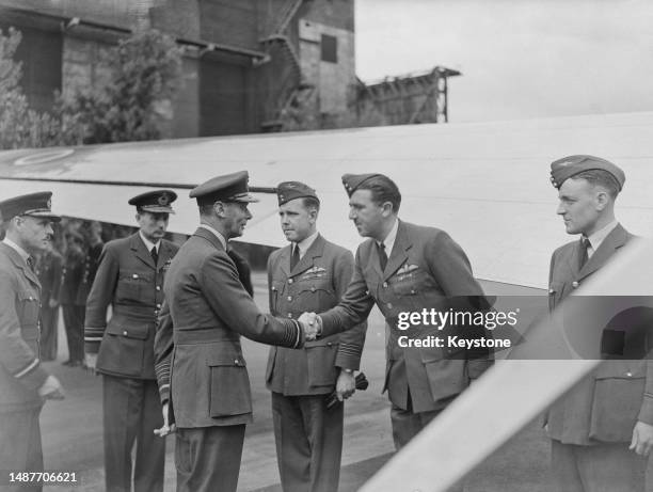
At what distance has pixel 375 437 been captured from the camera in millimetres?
3916

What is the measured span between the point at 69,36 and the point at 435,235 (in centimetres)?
275

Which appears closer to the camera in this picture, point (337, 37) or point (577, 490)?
point (577, 490)

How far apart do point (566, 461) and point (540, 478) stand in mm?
1405

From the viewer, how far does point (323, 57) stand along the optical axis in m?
3.26

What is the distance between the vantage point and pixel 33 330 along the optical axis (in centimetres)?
263

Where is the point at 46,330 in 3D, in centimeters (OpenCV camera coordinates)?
(-274, 83, 614)

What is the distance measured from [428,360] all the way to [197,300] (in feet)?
2.82

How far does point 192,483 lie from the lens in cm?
224

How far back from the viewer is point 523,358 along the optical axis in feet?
3.29

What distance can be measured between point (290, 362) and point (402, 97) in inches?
52.0

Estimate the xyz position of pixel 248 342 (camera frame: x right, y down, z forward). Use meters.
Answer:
(-0.60, 0.73, 4.77)

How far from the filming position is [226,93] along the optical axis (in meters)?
4.54

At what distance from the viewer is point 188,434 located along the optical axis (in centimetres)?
229

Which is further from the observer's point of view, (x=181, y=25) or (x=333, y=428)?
(x=181, y=25)

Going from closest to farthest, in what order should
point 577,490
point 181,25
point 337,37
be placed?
point 577,490
point 337,37
point 181,25

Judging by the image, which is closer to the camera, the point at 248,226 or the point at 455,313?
the point at 455,313

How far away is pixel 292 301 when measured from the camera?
285 centimetres

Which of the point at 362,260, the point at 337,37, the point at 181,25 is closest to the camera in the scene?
the point at 362,260

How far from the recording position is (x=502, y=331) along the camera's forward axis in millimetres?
2168

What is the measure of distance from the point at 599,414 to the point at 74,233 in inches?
199

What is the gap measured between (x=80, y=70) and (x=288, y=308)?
3.31 m

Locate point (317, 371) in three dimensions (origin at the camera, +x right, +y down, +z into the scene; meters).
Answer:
(-0.04, 0.56, 2.79)
